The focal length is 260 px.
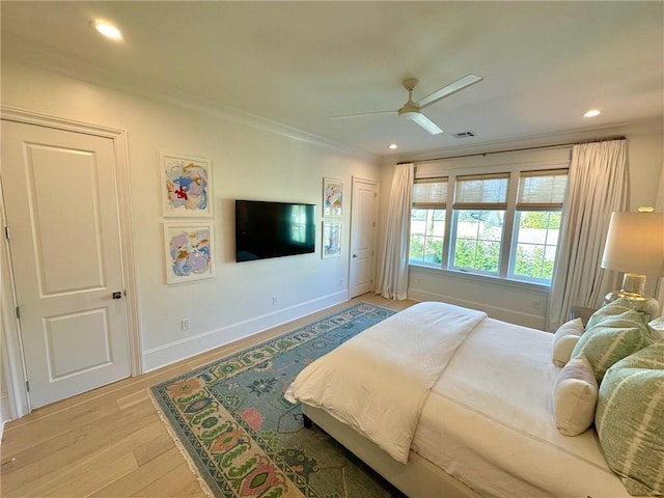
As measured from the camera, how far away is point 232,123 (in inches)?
115

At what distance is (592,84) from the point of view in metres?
2.15

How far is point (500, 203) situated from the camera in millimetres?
3943

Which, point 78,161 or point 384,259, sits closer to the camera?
point 78,161

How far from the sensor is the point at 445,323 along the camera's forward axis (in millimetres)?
2297

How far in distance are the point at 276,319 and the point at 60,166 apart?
8.57ft

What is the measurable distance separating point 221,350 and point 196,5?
2.96 metres

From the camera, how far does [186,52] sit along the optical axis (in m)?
1.86

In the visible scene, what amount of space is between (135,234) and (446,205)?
168 inches

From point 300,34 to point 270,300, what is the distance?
9.33 feet

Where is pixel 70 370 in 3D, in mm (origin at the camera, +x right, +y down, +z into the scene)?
(-2152, 1001, 2172)

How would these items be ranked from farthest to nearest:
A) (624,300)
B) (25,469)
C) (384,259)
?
(384,259), (624,300), (25,469)

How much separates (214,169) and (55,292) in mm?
1674

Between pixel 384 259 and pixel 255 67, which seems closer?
pixel 255 67

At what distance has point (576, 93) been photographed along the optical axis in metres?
2.31

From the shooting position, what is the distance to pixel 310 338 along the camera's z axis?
3285 mm

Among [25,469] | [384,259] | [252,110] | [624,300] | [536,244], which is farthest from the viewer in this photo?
[384,259]

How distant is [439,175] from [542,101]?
6.58 ft

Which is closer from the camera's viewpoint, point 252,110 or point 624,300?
point 624,300

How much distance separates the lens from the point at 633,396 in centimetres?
100

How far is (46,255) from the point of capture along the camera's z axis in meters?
2.01

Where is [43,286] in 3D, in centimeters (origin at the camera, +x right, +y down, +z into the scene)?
(-220, 29, 202)

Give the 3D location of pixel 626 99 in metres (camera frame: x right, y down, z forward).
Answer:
(2.64, -1.35, 2.38)
